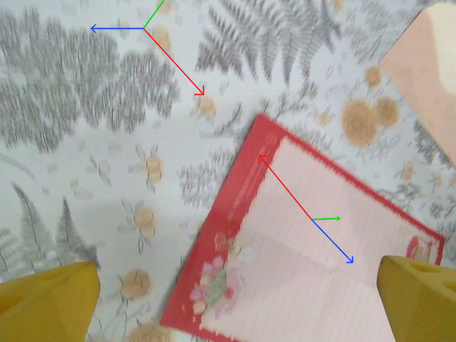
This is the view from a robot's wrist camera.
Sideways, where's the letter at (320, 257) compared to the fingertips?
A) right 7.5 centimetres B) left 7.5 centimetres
A
